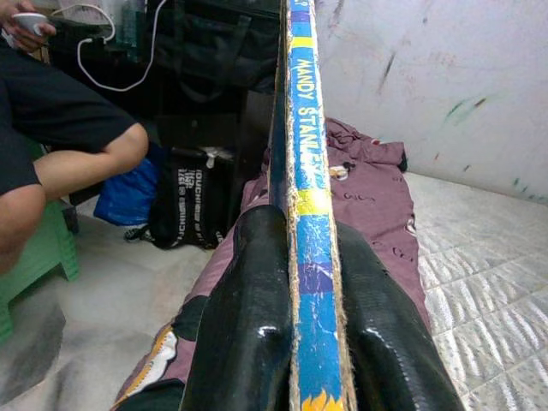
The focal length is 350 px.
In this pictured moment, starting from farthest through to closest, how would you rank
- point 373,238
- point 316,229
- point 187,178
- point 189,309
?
1. point 187,178
2. point 373,238
3. point 189,309
4. point 316,229

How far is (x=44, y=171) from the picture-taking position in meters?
0.83

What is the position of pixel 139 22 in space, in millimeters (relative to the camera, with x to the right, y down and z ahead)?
(-475, -625, 1204)

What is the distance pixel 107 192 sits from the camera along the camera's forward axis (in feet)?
4.64

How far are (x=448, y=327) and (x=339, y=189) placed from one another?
49.3 centimetres

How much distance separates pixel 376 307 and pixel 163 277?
123.3cm

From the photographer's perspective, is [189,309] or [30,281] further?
[30,281]

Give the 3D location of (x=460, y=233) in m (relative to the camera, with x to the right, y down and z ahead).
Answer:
(0.522, 0.087, 0.979)

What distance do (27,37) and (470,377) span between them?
1.14 metres

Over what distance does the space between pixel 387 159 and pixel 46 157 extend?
1059 mm

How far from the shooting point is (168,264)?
49.88 inches

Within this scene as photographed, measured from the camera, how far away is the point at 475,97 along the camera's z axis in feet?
4.12

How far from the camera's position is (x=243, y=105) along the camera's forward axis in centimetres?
109.5

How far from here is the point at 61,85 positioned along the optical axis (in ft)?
2.86

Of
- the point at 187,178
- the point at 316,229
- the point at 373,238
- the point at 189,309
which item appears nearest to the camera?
the point at 316,229

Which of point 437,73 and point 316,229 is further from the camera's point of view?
point 437,73

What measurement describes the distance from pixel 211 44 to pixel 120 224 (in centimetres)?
81.0

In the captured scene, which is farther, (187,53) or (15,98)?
(187,53)

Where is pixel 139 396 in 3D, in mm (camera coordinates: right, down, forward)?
(-169, 241, 428)

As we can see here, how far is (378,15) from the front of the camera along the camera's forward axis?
123.1 cm

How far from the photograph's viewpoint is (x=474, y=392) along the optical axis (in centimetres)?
51.9

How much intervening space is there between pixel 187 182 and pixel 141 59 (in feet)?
1.39

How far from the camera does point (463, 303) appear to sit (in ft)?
2.31
